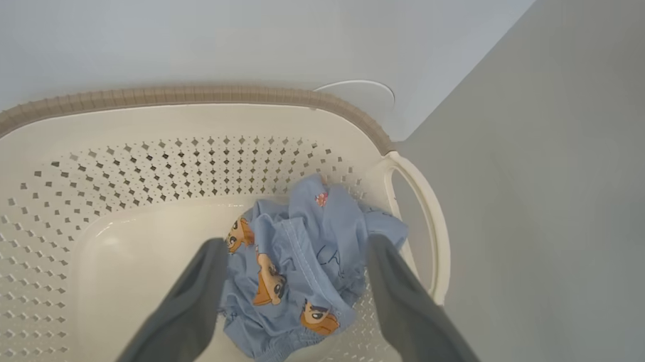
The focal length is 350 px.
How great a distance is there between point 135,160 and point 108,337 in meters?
0.155

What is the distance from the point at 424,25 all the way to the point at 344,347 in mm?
260

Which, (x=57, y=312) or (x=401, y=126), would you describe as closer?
(x=57, y=312)

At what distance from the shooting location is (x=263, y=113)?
10.48 inches

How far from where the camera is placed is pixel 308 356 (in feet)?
0.971

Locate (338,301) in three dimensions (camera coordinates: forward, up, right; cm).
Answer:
(24.1, -8.5, 1.2)

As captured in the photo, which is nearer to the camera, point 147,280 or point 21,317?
point 21,317

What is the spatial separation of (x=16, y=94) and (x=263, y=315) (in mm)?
239

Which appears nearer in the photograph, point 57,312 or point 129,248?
point 57,312

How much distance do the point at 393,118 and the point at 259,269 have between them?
20.1 centimetres

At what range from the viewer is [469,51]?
279 millimetres

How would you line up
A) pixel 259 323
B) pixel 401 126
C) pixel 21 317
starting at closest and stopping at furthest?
pixel 21 317 → pixel 259 323 → pixel 401 126

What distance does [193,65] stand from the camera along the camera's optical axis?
22.6 cm

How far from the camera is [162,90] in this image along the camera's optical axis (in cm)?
23.7

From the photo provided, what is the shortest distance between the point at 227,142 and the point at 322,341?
0.190m

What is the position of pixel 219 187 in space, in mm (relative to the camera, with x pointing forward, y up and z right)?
(337, -8, -101)

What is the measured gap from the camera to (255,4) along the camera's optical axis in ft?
0.642

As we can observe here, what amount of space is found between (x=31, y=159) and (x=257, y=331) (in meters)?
0.215

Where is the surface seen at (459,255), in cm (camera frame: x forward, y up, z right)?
(38.6, -8.3, 15.2)

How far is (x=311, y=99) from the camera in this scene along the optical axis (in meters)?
0.264

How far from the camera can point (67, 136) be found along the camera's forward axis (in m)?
0.224

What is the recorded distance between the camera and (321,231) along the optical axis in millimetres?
255

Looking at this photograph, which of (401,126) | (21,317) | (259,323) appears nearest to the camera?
(21,317)
